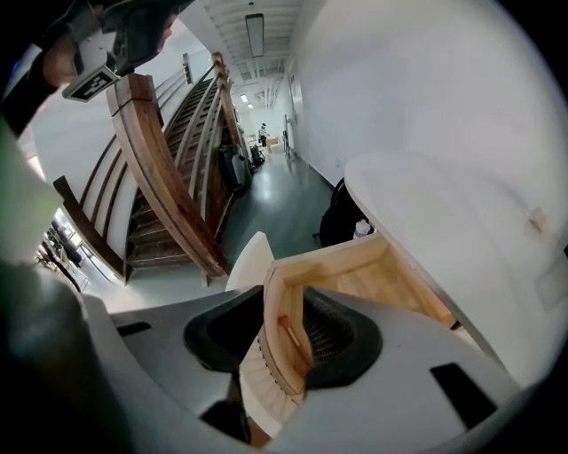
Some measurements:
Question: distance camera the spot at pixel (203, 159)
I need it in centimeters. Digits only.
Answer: 130.0

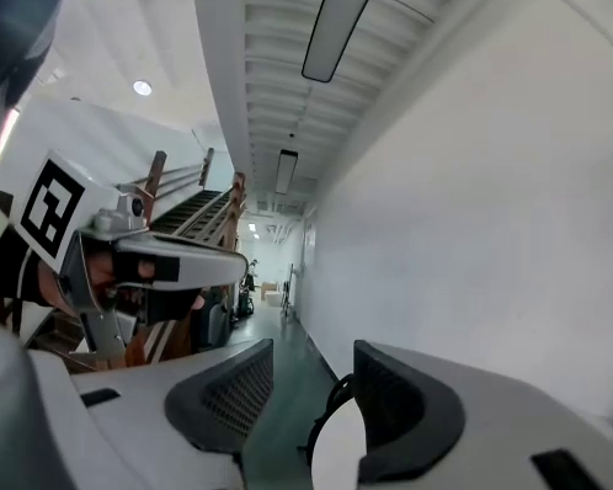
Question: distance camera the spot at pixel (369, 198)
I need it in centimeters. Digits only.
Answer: 132.8

